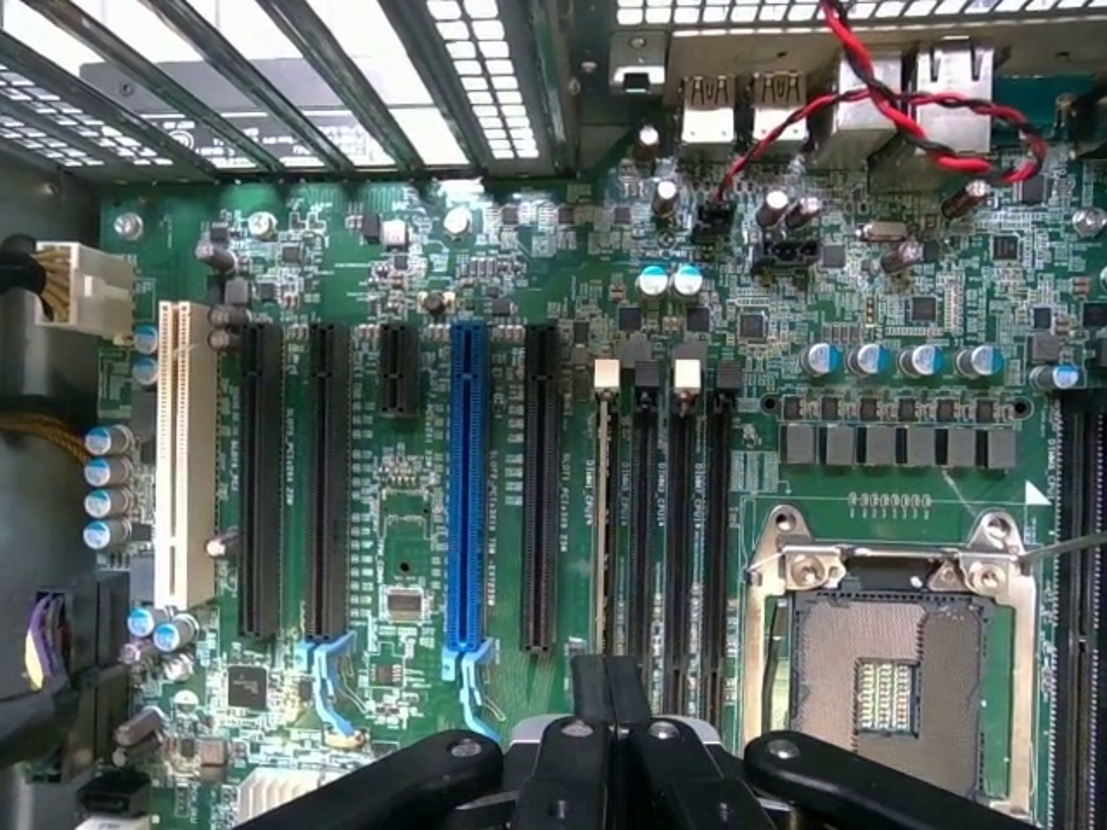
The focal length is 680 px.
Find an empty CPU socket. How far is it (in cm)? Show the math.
Pixel: (891, 666)
Edge pixels: (746, 648), (1034, 661)
Size in the image = √((1034 - 746)² + (661 - 648)²) = 288 px
Real size ≈ 7.7 cm
Depth = focal length · real size / size in the image = 680 · 7.7 / 288 = 18.2 cm
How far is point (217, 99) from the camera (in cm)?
15.3
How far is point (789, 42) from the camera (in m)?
0.156
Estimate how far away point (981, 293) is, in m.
0.184
